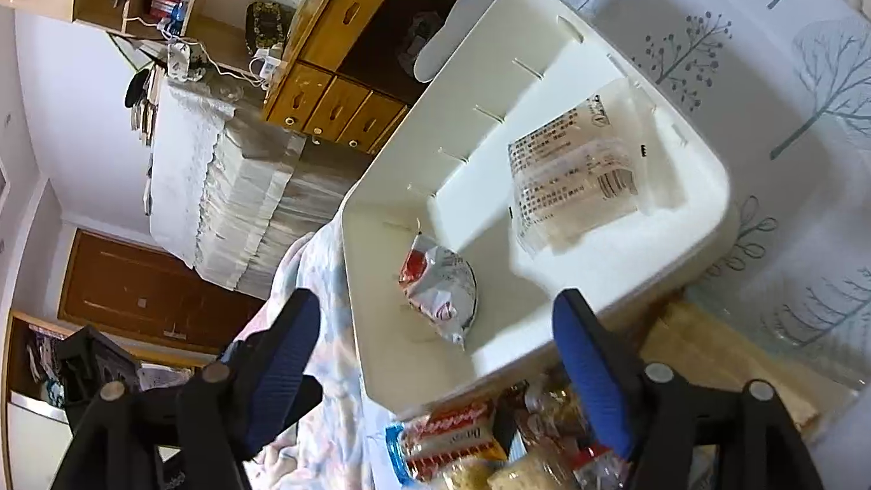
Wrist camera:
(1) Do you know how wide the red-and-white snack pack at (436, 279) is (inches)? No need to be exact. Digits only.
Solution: 3
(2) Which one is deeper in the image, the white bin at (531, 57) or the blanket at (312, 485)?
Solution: blanket
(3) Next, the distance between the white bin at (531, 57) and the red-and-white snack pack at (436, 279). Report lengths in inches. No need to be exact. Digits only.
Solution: 8
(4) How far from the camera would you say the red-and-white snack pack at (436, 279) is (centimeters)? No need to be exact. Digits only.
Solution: 31
